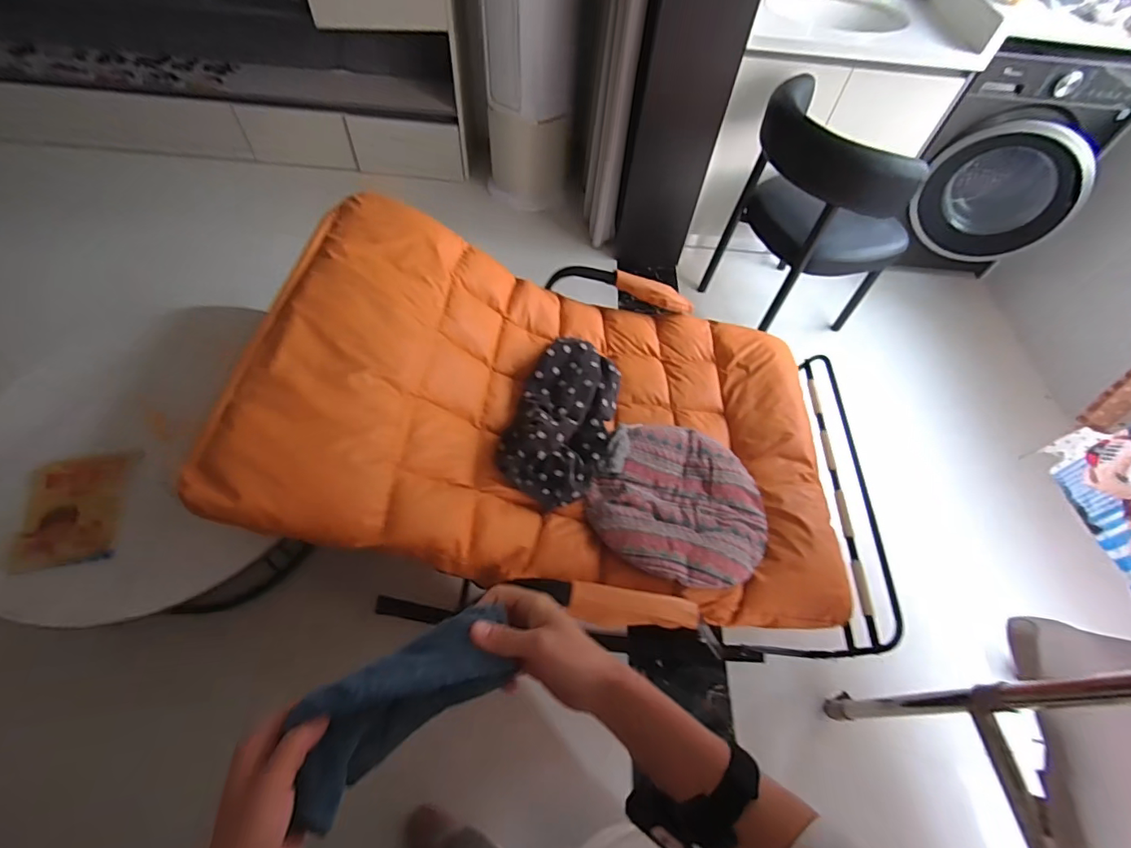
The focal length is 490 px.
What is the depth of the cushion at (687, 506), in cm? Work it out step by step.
Endpoints: (583, 504), (763, 504)
Physical span: about 41.0 cm
Span in the image = 763 - 583 = 180 px
Distance from the camera = focal length * physical span / span in the image = 490 * 41.0 / 180 = 111.6 cm
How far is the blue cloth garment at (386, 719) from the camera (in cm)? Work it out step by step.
Endpoints: (294, 789), (506, 614)
Physical span: about 20.8 cm
Span in the image = sqrt((506 - 294)^2 + (789 - 614)^2) = 275 px
Distance from the camera = focal length * physical span / span in the image = 490 * 20.8 / 275 = 37.1 cm
